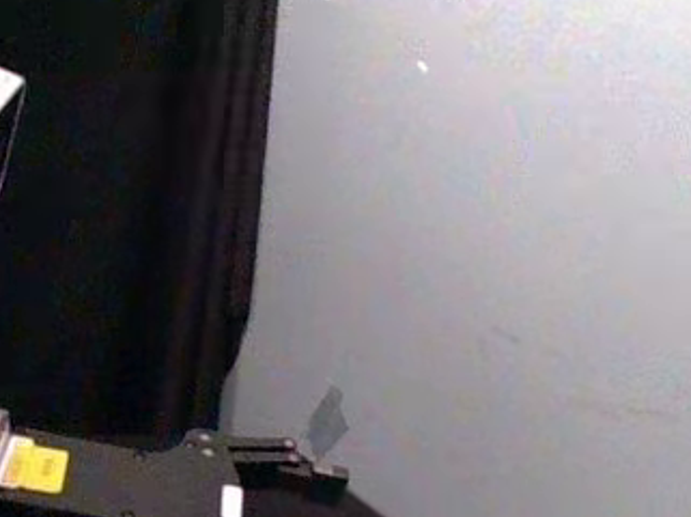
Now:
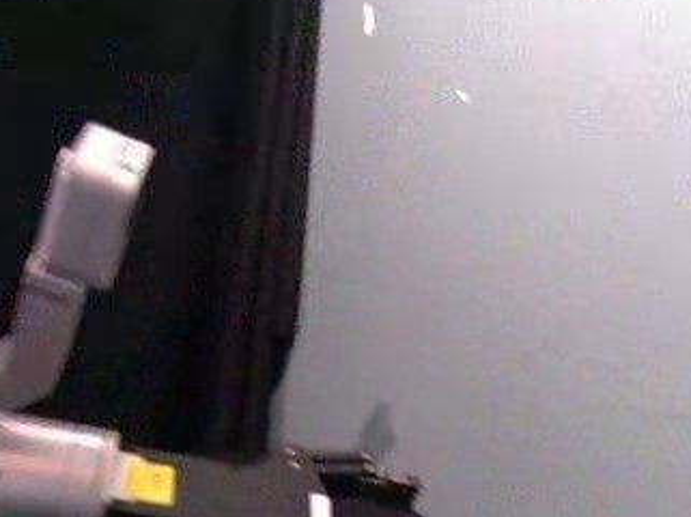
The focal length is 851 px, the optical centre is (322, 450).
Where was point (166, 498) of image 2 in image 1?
[56, 487]
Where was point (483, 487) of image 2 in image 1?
[433, 479]
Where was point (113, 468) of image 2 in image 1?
out of view
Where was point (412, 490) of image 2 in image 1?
[341, 481]
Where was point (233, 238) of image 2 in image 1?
[184, 212]
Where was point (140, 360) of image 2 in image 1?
[85, 339]
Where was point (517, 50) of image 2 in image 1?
[479, 17]
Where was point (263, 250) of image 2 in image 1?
[216, 227]
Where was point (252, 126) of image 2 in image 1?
[206, 95]
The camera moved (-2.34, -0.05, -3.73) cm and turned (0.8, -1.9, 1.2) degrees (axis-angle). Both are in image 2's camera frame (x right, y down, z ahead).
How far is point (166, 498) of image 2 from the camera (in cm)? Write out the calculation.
Same point in image 1: (56, 487)
Lens distortion: small
With the camera's turn undone = (56, 487) rotated by (-0.8, 1.9, -1.2) degrees = (87, 504)
Parallax in x = 87 - 166 = -79 px
Pixels from centre = 87 - 322 = -235 px
Depth = (focal length × move right - pixels from centre × move ahead) / parallax = (851 × (-2.34) - (-235) × (-3.73)) / (-79) = (-1991.34 - 876.55) / (-79) = -2867.89 / (-79) = 36.3 cm
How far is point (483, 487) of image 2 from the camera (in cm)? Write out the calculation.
Same point in image 1: (433, 479)
Lens distortion: small
With the camera's turn undone = (433, 479) rotated by (-0.8, 1.9, -1.2) degrees = (463, 488)
Parallax in x = 463 - 483 = -20 px
Pixels from centre = 463 - 322 = 141 px
Depth = (focal length × move right - pixels from centre × move ahead) / parallax = (851 × (-2.34) - 141 × (-3.73)) / (-20) = (-1991.34 - (-525.93)) / (-20) = -1465.41 / (-20) = 73.3 cm
